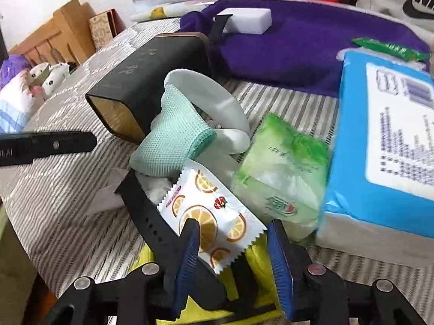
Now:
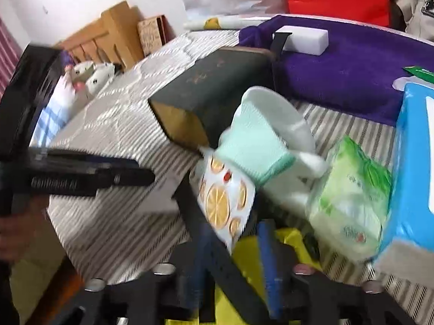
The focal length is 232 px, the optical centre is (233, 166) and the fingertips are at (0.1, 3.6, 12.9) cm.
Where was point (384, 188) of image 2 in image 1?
[319, 159]
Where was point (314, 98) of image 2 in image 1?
[253, 76]
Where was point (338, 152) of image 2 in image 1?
[264, 126]
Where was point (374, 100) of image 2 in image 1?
[315, 73]
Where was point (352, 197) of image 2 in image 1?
[276, 169]
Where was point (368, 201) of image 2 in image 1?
[298, 172]
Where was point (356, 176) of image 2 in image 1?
[281, 147]
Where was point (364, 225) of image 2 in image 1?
[296, 196]
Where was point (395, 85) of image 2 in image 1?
[338, 57]
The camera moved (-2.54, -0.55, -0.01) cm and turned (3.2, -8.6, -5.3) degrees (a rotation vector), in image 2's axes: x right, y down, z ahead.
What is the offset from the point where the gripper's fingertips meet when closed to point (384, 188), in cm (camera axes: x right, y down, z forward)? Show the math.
Same point in image 1: (319, 159)
Lens distortion: too large to triangulate
Depth ~ 13.8 cm
Right of the camera ~ 10.6 cm
Down from the camera ~ 1.6 cm
Offset = (right, down, depth) - fingertips = (10.6, 1.6, 13.8) - (0.1, 3.6, 12.9) = (10.5, -2.0, 0.9) cm
If I closed now, would that point be between the fingertips? no
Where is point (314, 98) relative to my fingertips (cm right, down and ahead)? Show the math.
Same point in image 1: (253, 76)
Lens distortion: too large to triangulate
Depth ~ 23.7 cm
Right of the camera ~ 9.0 cm
Down from the camera ~ -7.5 cm
Offset = (right, down, depth) - fingertips = (9.0, -7.5, 23.7) - (0.1, 3.6, 12.9) = (8.9, -11.1, 10.8) cm
If I closed now, would that point be between the fingertips? no
